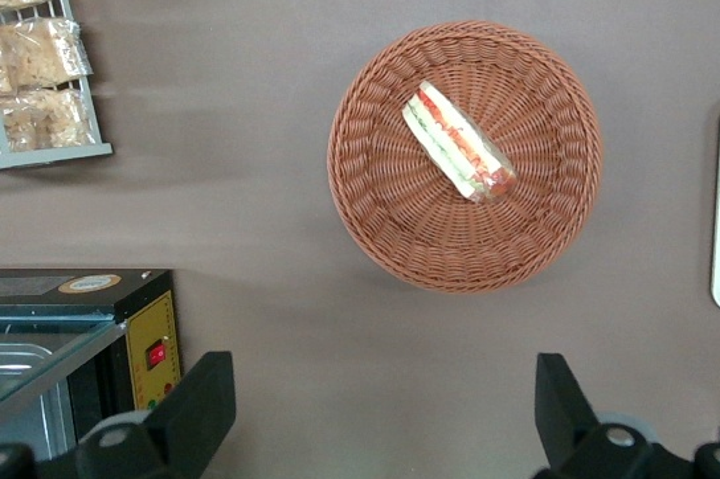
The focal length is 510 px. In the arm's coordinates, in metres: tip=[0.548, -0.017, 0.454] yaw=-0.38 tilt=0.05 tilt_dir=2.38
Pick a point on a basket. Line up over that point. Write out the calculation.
Basket: at (445, 242)
Where the gripper would land: (431, 184)
Gap right in the picture: about 0.016 m
Gap up in the picture: about -0.069 m
Picture right, in the arm's axes = (cos(yaw), sin(yaw)) = (cos(-0.38), sin(-0.38)) = (0.929, -0.371)
Picture up, in the arm's axes = (-sin(yaw), cos(yaw)) = (0.371, 0.929)
Move = gap right * picture right + gap up * picture up = 0.016 * (0.929, -0.371) + (-0.069) * (0.371, 0.929) = (-0.011, -0.070) m
Goal = tip + move = (0.548, -0.017) + (-0.011, -0.070) = (0.537, -0.087) m
Distance to move = sqrt((-0.011)^2 + (-0.070)^2) = 0.071 m
Lined up to begin with (within 0.02 m)? 0.071 >= 0.02, so no
